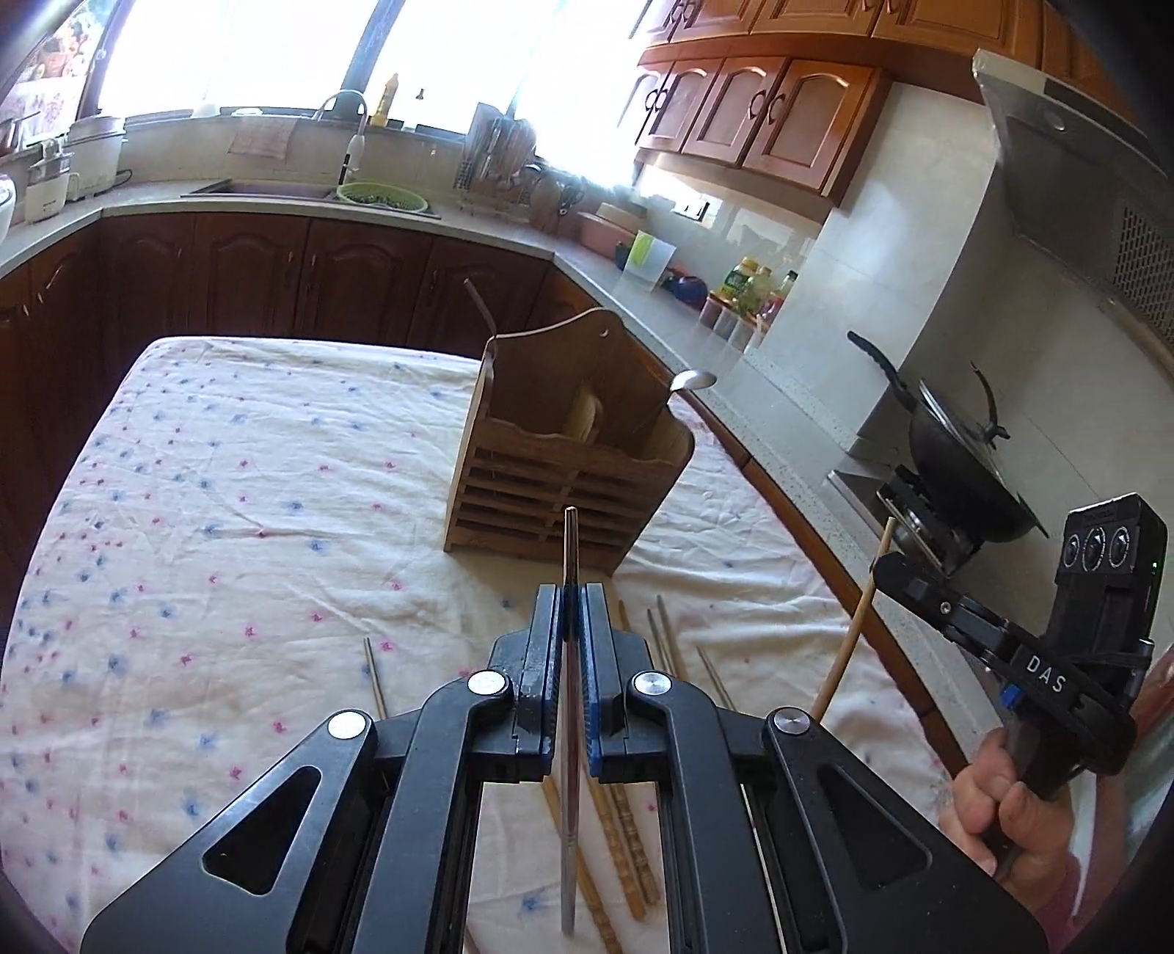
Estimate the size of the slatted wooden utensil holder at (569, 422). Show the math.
Physical size ~ 18.7 cm
Edge pixels: (559, 560), (594, 309)
Size in the image = sqrt((594 - 559)**2 + (560 - 309)**2) = 253 px
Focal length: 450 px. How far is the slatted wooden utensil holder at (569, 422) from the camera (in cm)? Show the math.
Distance = focal length * physical size / size in the image = 450 * 18.7 / 253 = 33.3 cm
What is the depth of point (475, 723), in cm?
7.4
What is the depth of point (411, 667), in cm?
24.3
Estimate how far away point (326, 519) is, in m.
0.300
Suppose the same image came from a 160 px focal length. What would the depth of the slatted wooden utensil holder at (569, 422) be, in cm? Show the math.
Distance = focal length * physical size / size in the image = 160 * 18.7 / 253 = 11.8 cm
